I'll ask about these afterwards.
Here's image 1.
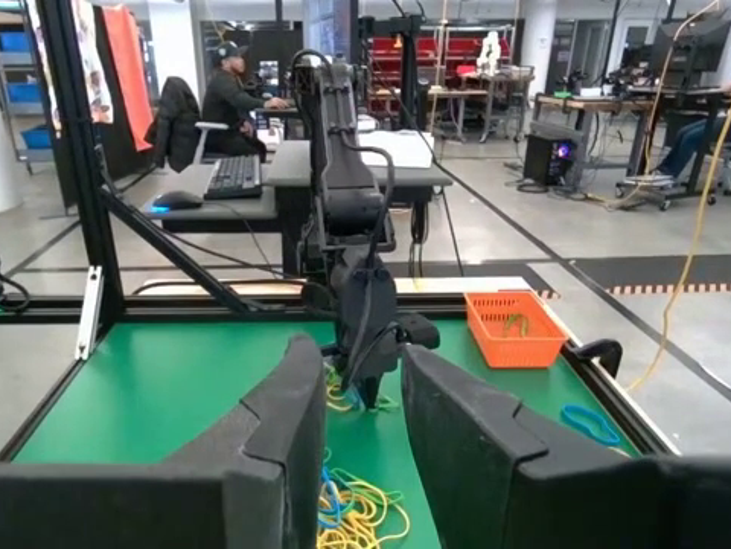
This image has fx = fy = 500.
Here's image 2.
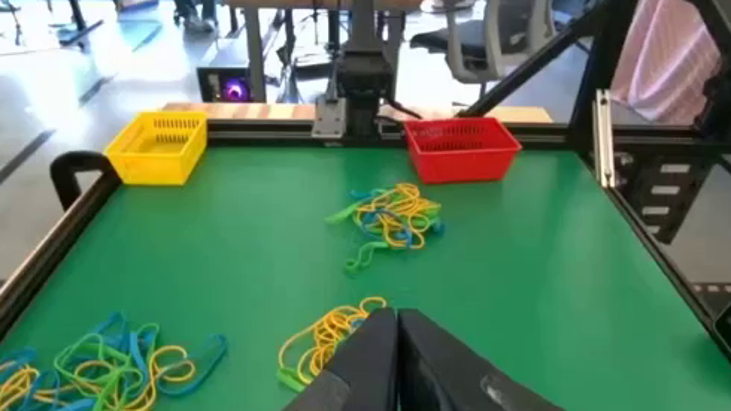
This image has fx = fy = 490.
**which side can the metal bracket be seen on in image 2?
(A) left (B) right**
(B)

